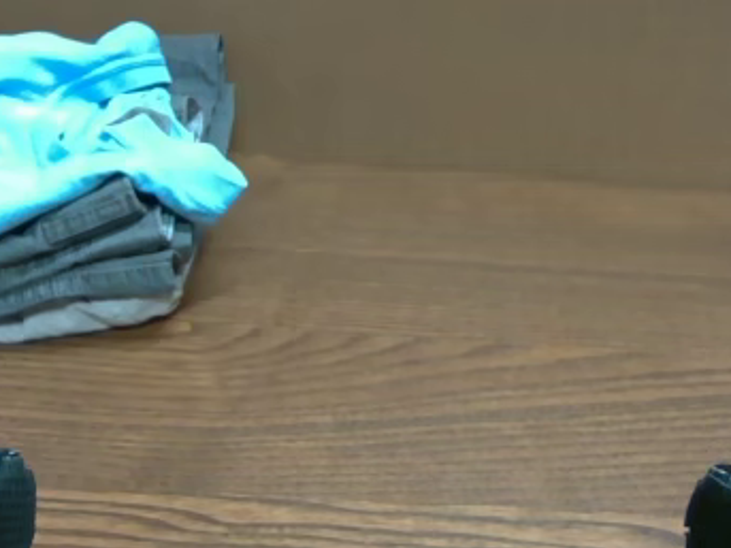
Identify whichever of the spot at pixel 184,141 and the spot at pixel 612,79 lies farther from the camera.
the spot at pixel 612,79
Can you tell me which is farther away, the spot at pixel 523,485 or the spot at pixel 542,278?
the spot at pixel 542,278
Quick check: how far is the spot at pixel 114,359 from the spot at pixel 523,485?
8.6 in
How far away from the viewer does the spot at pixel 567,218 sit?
21.8 in
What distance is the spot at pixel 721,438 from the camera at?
14.0 in
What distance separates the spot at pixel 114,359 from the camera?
14.5 in
